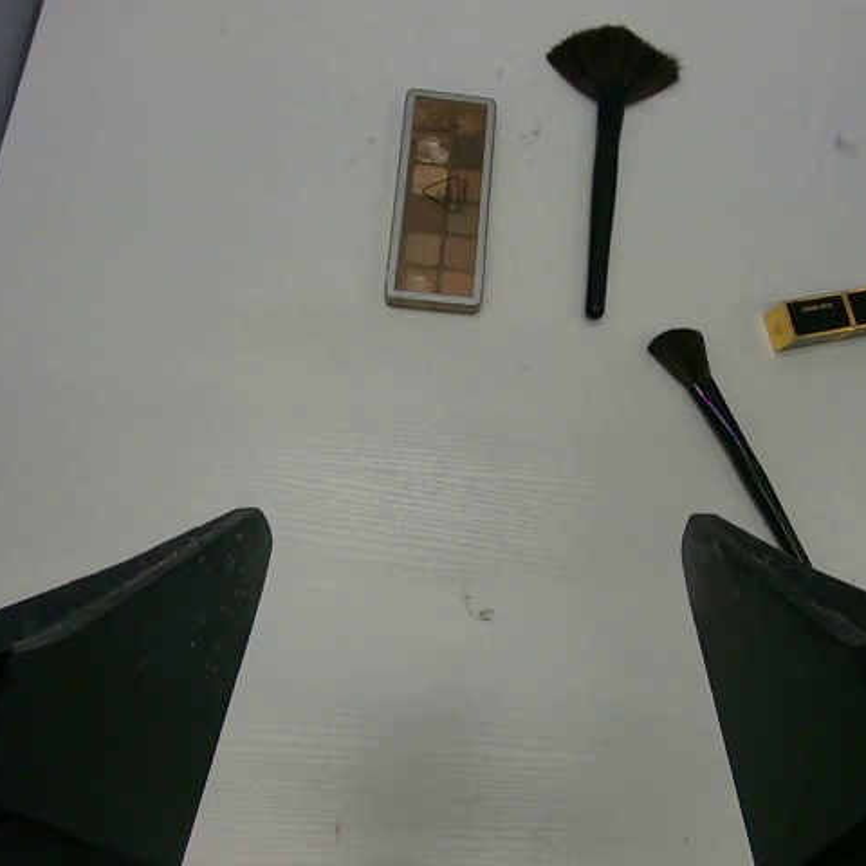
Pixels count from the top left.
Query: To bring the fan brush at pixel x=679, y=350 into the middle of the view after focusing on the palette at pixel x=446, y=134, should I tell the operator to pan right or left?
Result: right
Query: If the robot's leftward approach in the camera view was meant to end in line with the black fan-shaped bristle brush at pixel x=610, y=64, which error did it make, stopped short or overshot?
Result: overshot
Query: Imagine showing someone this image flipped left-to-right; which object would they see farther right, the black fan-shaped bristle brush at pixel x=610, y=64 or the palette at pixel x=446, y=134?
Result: the palette
